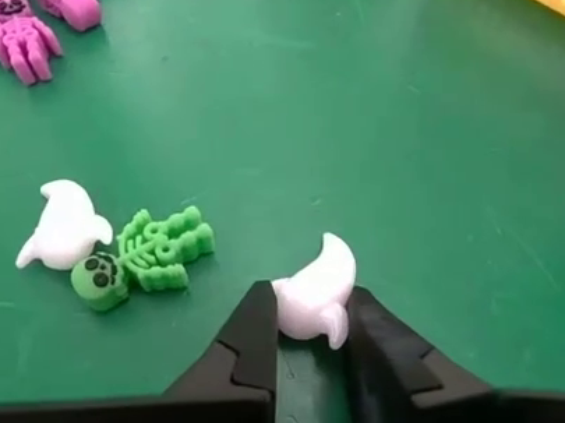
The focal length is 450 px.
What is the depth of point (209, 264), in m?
0.114
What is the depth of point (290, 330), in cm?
10.1
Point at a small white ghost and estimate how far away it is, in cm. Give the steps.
Pixel: (317, 292)
Edges: (271, 282), (351, 293)
Span in pixels = √((351 - 271)² + (293 - 282)²) = 81 px
Real span ≈ 1.8 cm
Distance = focal length · real span / span in pixels = 450 · 1.8 / 81 = 10.0 cm
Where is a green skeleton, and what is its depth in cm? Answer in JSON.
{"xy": [142, 257], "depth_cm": 10.7}
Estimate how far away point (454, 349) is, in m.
0.100
